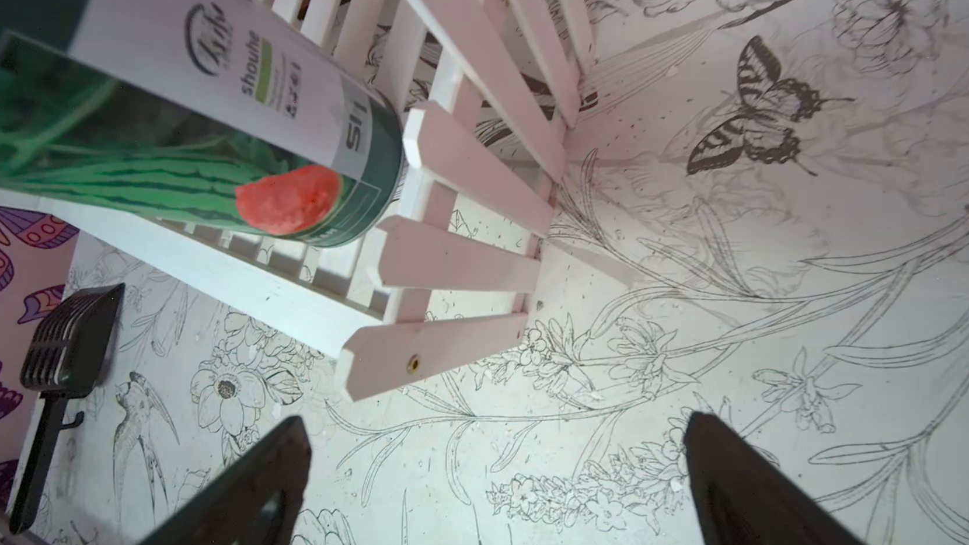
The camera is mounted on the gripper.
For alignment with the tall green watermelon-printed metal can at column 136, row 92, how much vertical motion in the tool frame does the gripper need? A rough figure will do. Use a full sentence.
For the arm to point straight at the tall green watermelon-printed metal can, its up/down shift in the gripper's own frame is 0.07 m up.
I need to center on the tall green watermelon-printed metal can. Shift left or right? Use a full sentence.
For alignment with the tall green watermelon-printed metal can, the direction of travel is left.
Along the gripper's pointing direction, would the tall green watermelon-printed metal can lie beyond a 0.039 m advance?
Nope.
